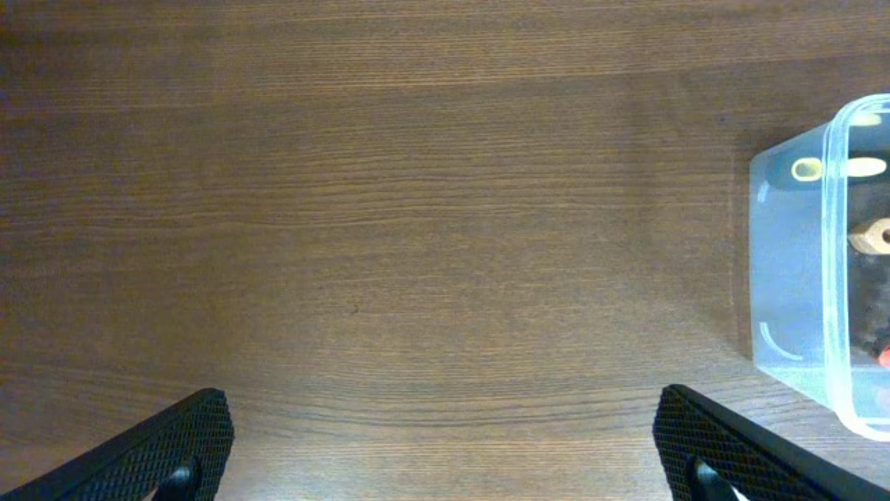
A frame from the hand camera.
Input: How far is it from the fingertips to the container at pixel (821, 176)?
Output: 26.6 centimetres
